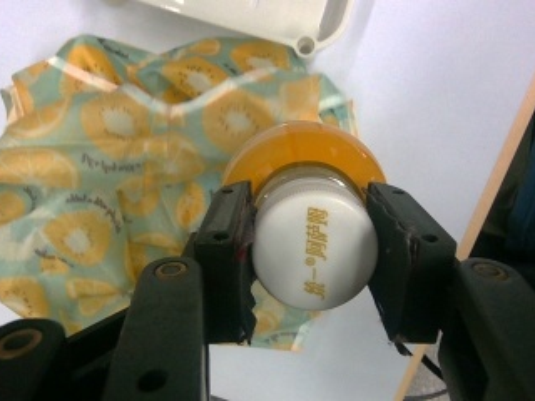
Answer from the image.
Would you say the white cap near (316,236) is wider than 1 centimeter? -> yep
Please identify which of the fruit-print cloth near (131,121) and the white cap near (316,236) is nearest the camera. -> the white cap
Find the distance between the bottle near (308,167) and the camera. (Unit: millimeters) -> around 115 millimeters
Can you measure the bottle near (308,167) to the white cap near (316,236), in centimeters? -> around 3.3 centimeters
